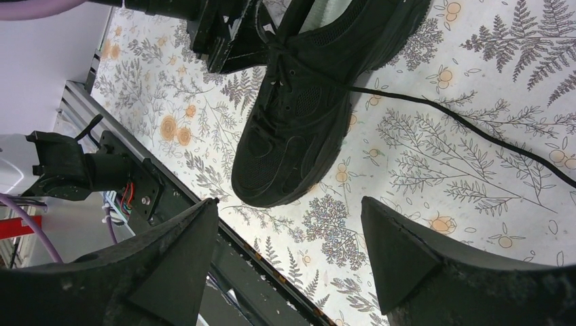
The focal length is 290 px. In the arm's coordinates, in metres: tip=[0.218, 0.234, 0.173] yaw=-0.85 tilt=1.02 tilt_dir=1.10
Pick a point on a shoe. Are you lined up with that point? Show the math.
Shoe: at (318, 58)
Going straight down, the gripper lands at: (378, 189)
Offset right in the picture ≈ -0.019 m
Offset up in the picture ≈ 0.104 m
Picture right, in the arm's axes = (cos(yaw), sin(yaw)) = (cos(-0.85), sin(-0.85)) = (0.660, -0.751)
Picture up, in the arm's axes = (-sin(yaw), cos(yaw)) = (0.751, 0.660)
Move = offset right * picture right + offset up * picture up = -0.019 * (0.660, -0.751) + 0.104 * (0.751, 0.660) = (0.066, 0.083) m
New position = tip + move = (0.218, 0.234) + (0.066, 0.083) = (0.284, 0.317) m
Length of the move = sqrt(0.066^2 + 0.083^2) = 0.106 m
Lined up (within 0.02 m)? 0.106 >= 0.02, so no
